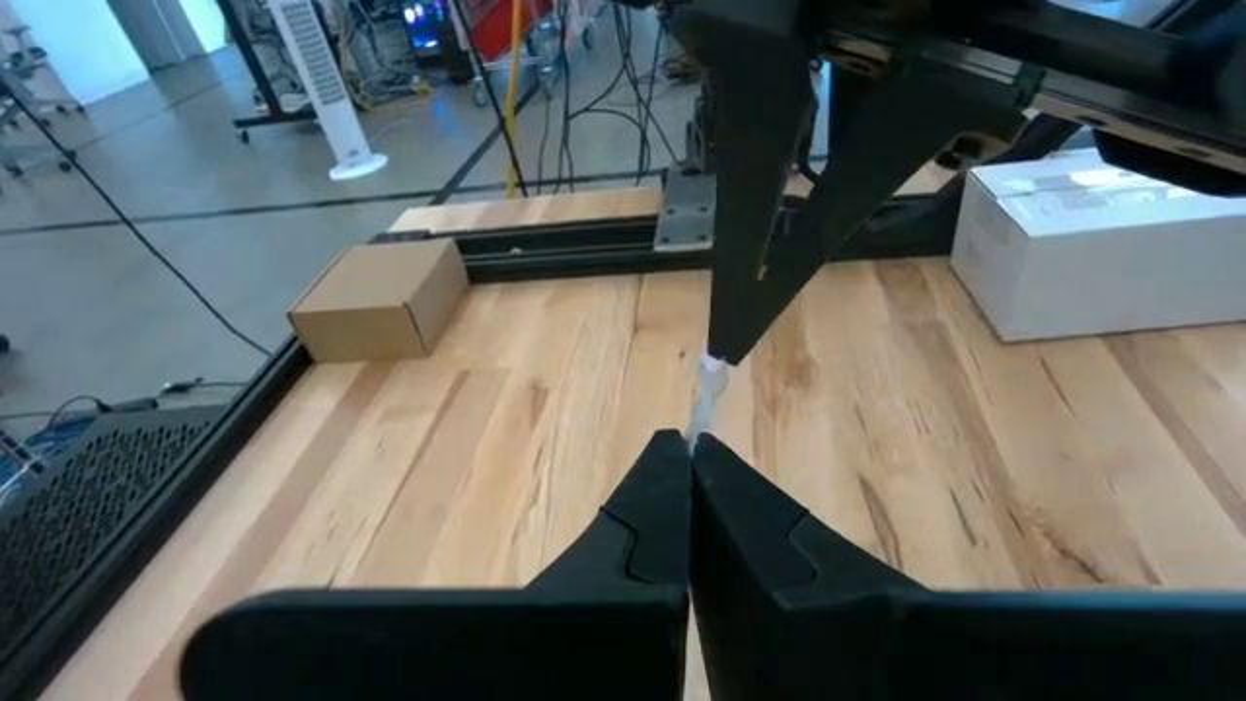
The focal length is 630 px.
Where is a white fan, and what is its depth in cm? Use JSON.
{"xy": [300, 30], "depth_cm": 283.5}
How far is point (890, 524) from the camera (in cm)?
32.1
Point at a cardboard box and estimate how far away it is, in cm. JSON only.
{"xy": [374, 312], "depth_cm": 48.2}
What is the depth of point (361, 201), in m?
2.879
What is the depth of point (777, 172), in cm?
14.2
